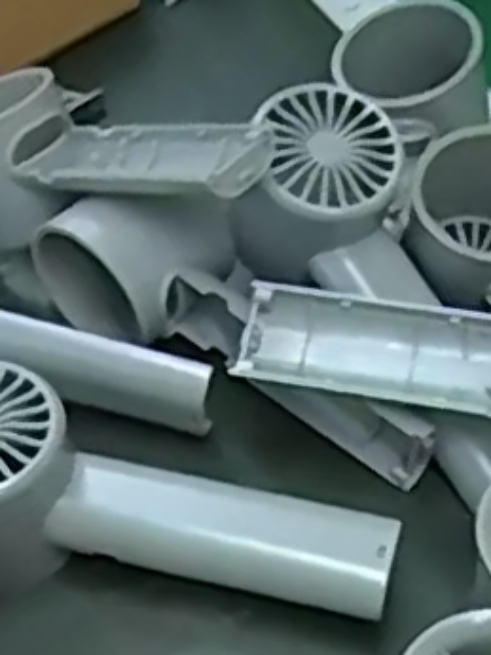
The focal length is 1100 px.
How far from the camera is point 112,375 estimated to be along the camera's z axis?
0.367m

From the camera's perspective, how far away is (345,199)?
36.8cm

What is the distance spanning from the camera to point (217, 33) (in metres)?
0.566

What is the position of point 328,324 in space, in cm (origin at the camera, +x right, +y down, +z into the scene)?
(2.7, -0.1, 35.6)

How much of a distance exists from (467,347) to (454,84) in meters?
0.122

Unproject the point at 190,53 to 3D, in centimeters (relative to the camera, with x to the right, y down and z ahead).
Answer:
(-2.7, -13.5, 55.9)

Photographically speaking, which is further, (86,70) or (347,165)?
(86,70)

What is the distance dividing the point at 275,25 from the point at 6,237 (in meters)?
0.213

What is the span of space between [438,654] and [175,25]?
1.242ft

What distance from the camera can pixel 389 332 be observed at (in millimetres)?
354

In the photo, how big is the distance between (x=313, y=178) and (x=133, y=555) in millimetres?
138

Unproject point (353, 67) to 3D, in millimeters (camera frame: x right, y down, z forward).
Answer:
(43, -102, 444)

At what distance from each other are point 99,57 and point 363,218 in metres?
0.232

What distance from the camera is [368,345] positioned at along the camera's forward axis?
0.355 meters

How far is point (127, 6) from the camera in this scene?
0.553 m

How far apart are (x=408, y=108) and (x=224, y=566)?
0.195 metres

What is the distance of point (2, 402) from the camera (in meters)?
0.337

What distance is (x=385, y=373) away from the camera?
352 millimetres

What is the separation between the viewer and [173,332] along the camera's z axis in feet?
1.323
